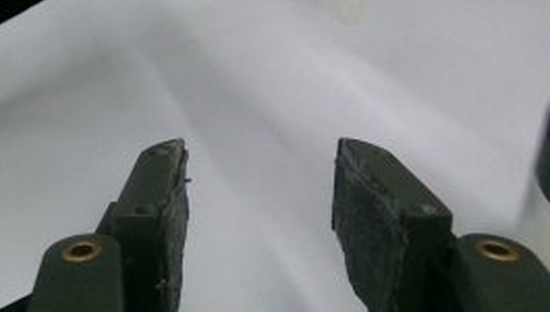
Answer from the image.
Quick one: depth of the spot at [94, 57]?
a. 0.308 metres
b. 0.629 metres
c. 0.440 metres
a
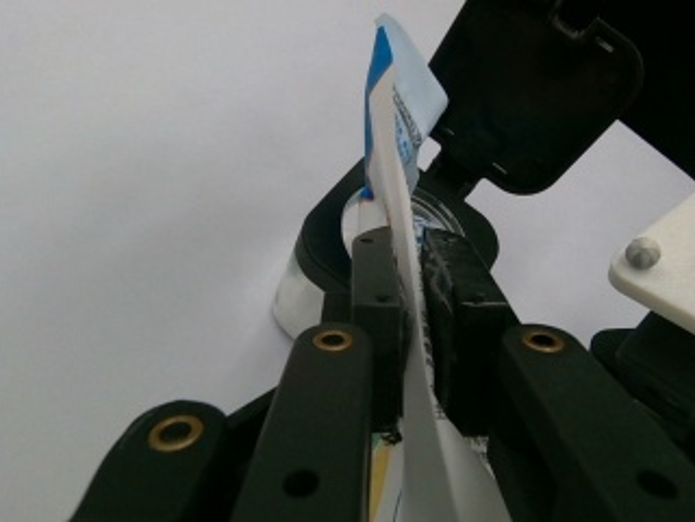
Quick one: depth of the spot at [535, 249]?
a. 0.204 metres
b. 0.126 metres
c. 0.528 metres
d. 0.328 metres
d
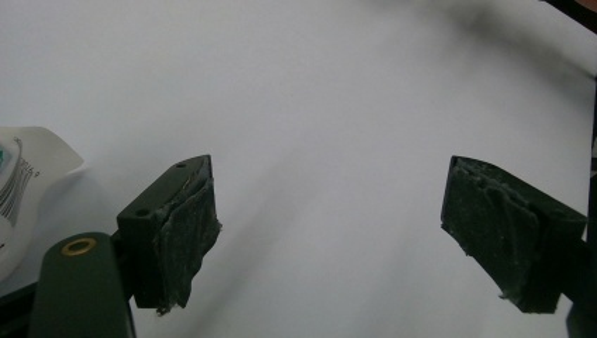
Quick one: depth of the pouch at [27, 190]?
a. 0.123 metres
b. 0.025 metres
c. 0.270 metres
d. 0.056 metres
a
